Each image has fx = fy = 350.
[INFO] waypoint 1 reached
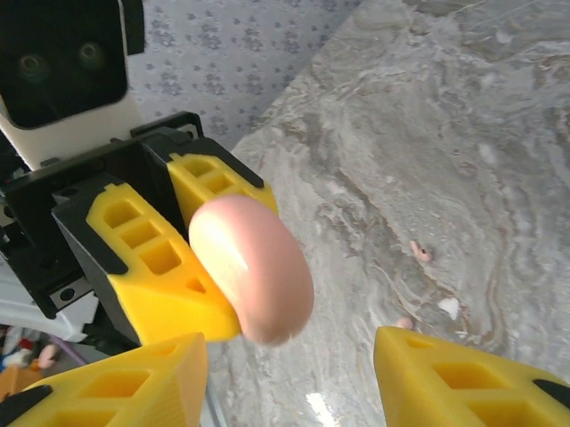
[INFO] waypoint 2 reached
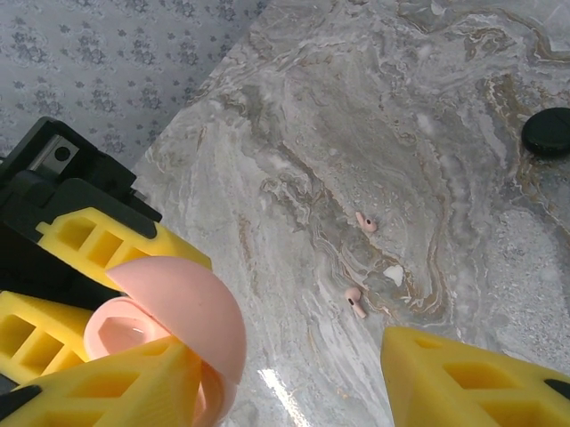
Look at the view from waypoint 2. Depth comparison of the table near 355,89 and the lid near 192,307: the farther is the table.
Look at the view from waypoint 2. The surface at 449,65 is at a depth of 16.3 in.
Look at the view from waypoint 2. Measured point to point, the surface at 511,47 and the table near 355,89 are 7.1 in apart.
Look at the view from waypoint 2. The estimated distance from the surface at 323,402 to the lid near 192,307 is 12.0 in.
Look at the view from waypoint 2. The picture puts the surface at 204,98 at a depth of 25.5 in.
